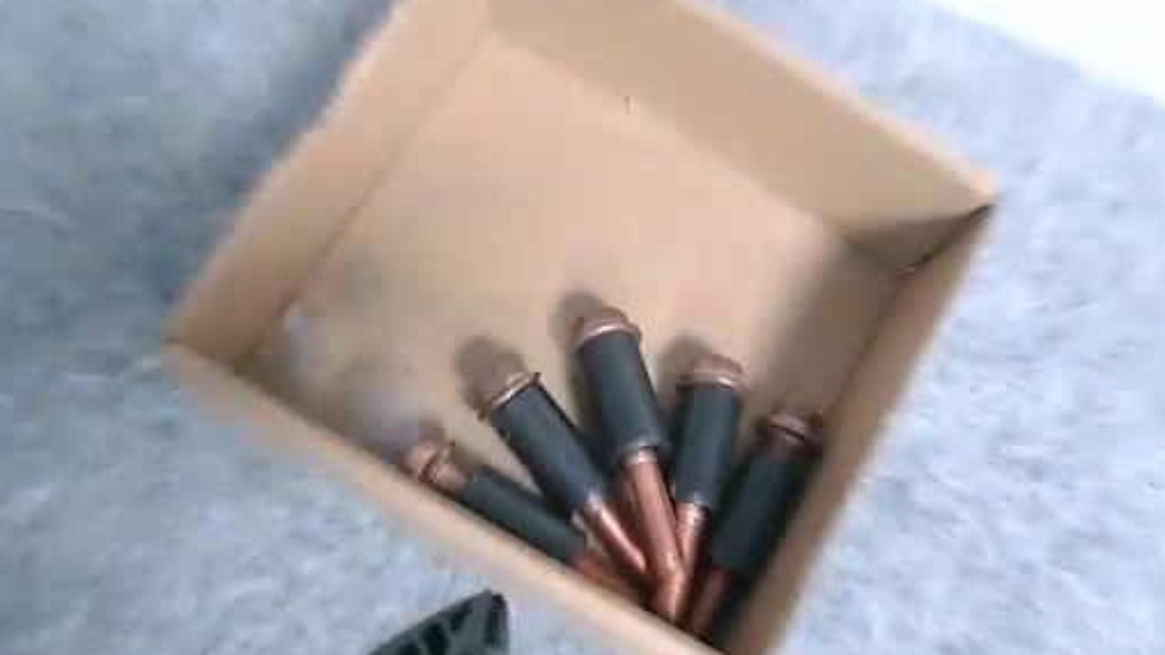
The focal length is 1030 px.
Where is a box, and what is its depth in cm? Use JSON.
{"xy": [589, 178], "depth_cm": 29.9}
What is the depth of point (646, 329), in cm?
29.1
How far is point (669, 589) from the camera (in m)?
0.26
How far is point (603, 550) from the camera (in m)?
0.27
